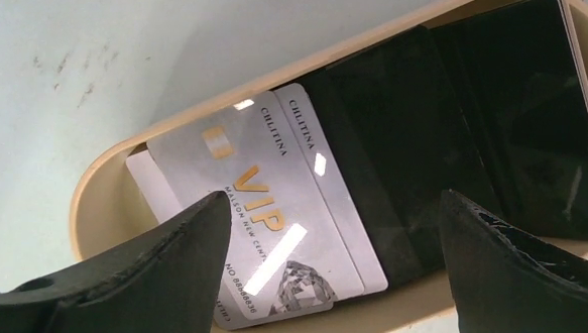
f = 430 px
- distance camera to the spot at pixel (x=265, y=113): 148 millimeters.
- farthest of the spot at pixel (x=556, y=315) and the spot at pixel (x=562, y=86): The spot at pixel (x=562, y=86).
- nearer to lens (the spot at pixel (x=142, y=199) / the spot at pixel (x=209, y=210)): The spot at pixel (x=209, y=210).
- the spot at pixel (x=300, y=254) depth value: 165 millimeters.
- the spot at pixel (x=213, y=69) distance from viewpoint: 175 millimeters.
